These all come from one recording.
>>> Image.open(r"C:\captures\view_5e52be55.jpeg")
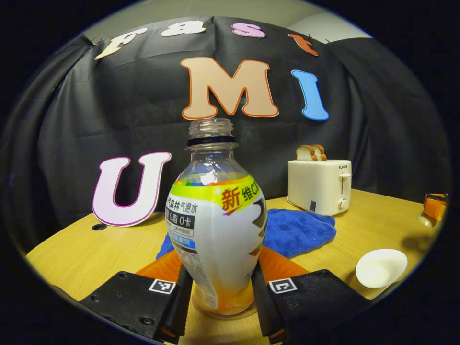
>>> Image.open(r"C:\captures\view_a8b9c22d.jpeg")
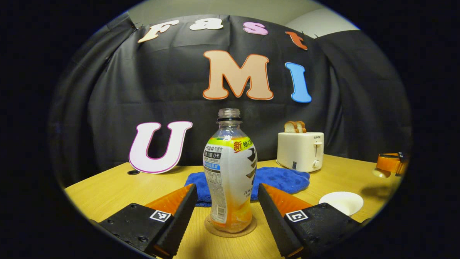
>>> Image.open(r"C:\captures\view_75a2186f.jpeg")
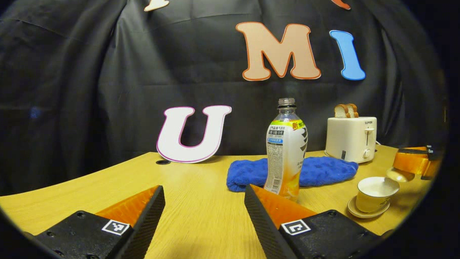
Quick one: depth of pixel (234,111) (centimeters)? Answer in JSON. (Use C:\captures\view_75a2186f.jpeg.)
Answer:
{"result_cm": 75.8}
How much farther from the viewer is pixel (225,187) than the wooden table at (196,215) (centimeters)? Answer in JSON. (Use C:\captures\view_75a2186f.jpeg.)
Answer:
{"result_cm": 13.9}
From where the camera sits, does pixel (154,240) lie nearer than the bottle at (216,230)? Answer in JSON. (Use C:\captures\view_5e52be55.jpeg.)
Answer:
{"result": false}
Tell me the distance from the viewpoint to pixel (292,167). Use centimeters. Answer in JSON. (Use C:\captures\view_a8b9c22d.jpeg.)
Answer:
{"result_cm": 46.2}
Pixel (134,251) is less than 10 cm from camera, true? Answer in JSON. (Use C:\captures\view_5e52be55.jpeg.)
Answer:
{"result": false}
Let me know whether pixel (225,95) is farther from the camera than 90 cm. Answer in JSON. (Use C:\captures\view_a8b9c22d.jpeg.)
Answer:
{"result": false}
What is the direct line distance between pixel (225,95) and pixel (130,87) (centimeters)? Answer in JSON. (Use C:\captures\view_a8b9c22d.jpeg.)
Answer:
{"result_cm": 64.1}
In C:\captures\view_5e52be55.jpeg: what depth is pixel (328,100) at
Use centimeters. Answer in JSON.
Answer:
{"result_cm": 63.4}
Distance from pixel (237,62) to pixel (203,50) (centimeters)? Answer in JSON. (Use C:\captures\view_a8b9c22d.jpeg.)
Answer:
{"result_cm": 22.8}
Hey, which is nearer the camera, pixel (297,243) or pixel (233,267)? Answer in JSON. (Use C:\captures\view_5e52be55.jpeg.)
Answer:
{"result": "pixel (233,267)"}
